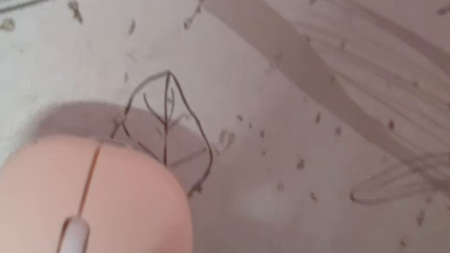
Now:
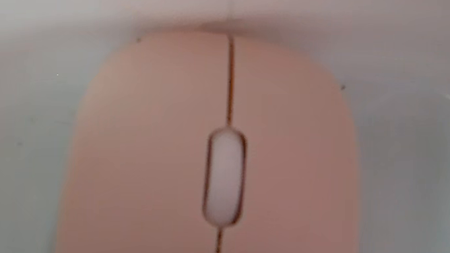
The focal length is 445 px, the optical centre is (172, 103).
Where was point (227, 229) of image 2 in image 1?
moved
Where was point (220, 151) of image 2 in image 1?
moved
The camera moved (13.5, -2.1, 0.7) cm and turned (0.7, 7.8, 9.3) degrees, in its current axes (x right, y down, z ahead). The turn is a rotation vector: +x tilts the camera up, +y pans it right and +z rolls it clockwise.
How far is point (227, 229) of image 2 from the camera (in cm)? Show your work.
Same point in image 1: it moved, so can't triangulate
Depth by eye ≈ 7.6 cm
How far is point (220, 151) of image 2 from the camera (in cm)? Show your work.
Same point in image 1: it moved, so can't triangulate
Depth by eye ≈ 7.8 cm
